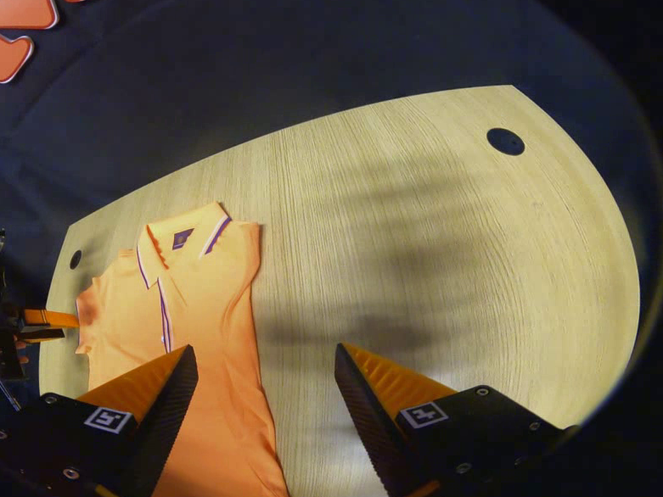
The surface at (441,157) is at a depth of 31 cm.
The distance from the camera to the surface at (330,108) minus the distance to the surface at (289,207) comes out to 5 cm.
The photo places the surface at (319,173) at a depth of 34 cm.
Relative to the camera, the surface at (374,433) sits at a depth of 8 cm.
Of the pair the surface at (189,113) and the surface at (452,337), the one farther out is the surface at (189,113).
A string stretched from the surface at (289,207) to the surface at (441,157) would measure 21 cm.
